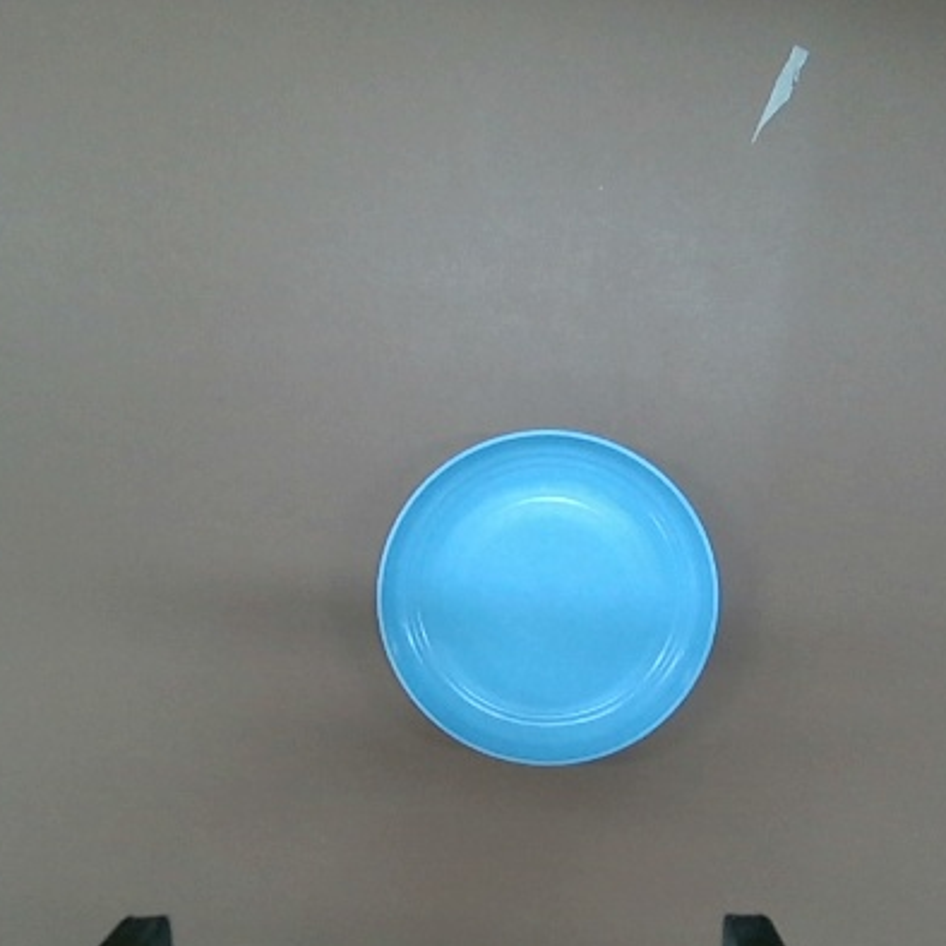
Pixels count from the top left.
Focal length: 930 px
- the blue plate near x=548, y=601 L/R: right
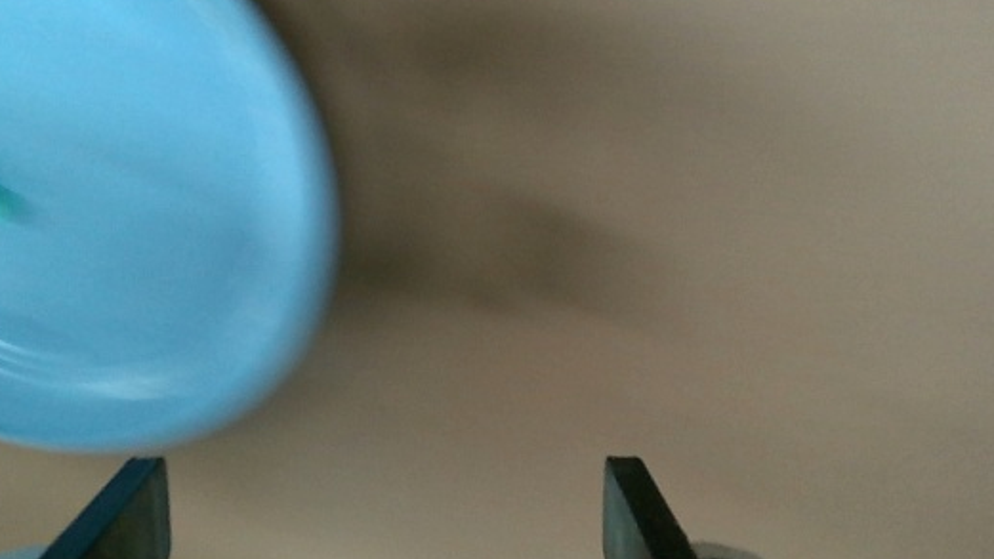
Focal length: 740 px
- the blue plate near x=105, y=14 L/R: left
